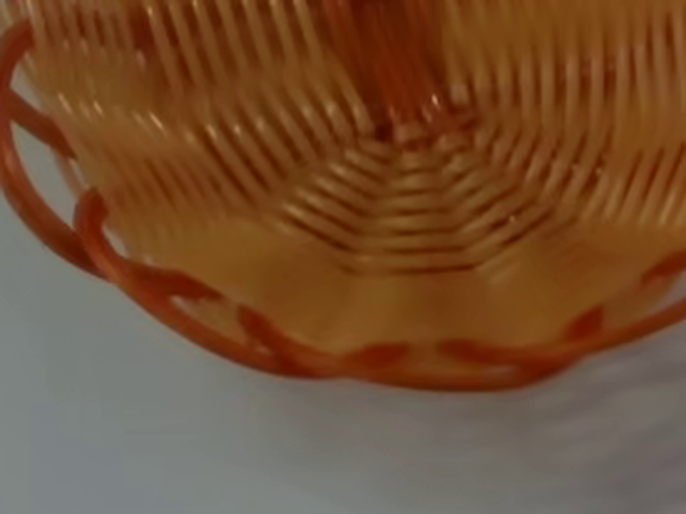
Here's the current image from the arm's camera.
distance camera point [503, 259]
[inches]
Roughly 8.5 in.

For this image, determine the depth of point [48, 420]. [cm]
Estimated at 22.3 cm.

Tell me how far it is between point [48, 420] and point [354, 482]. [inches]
My estimate is 1.8 in.

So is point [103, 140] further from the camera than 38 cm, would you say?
no

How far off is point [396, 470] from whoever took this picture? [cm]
Its depth is about 21.9 cm.

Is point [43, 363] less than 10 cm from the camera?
no

